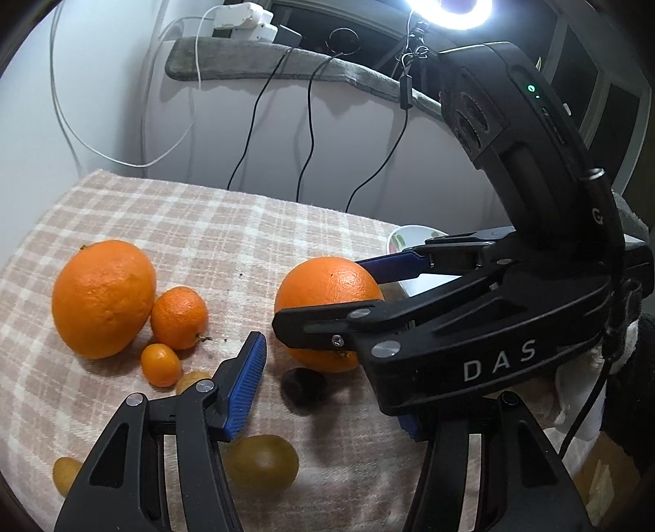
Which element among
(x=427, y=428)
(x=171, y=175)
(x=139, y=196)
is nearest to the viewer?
(x=427, y=428)

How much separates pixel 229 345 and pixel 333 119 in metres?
0.395

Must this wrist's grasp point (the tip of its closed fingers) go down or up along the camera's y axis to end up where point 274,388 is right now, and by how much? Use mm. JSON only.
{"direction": "down", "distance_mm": 33}

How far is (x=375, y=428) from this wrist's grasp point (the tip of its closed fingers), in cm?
7.0

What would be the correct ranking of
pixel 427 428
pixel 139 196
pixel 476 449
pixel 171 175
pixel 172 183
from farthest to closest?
pixel 171 175
pixel 172 183
pixel 139 196
pixel 476 449
pixel 427 428

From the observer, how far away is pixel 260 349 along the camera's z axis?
11.1 centimetres

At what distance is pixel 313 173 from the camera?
0.451 meters

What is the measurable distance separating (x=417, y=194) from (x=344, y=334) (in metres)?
0.497

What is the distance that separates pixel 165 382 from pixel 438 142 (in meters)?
0.538

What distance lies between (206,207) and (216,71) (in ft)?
0.877

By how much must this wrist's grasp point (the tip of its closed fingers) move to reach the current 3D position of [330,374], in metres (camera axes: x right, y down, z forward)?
(0.005, 0.031, 0.022)

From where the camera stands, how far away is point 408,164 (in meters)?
0.447

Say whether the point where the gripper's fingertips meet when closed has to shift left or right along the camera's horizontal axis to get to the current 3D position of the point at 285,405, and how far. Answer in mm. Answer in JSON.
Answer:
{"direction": "left", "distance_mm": 21}

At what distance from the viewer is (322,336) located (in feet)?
0.293

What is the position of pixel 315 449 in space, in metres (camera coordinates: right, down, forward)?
(-0.004, 0.097, 0.113)

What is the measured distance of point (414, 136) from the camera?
0.403 m

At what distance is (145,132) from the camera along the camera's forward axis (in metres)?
0.332

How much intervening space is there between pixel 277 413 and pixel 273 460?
0.140 ft

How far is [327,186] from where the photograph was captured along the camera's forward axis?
47.3cm

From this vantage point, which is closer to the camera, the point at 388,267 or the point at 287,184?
the point at 388,267

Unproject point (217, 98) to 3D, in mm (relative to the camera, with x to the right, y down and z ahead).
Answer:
(-176, -294, 323)

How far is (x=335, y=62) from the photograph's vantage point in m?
0.298

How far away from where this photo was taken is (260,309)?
172mm

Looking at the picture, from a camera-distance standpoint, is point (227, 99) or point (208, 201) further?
point (227, 99)

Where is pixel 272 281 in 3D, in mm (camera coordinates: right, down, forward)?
(-39, 7, 194)

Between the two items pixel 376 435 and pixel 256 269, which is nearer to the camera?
pixel 376 435

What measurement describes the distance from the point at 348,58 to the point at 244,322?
53.0cm
